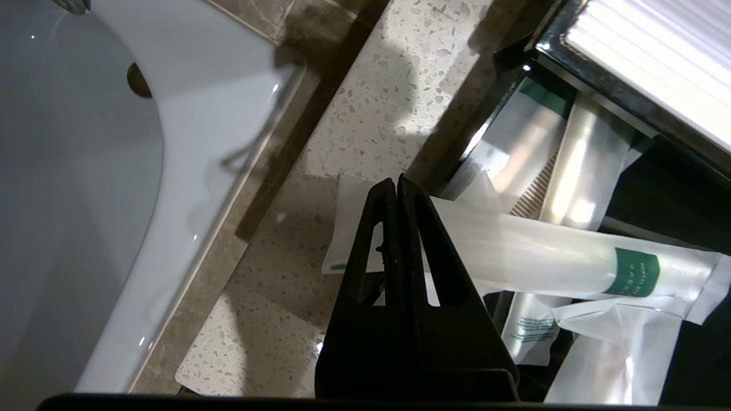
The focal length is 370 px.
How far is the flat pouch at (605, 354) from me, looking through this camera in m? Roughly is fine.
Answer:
The flat pouch at (605, 354) sits about 0.18m away.
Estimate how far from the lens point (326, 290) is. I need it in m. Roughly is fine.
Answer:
0.23m from the camera.
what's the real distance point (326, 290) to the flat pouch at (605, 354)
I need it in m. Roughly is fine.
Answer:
Just about 0.15m.
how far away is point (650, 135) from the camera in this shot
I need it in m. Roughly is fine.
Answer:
0.14m from the camera.
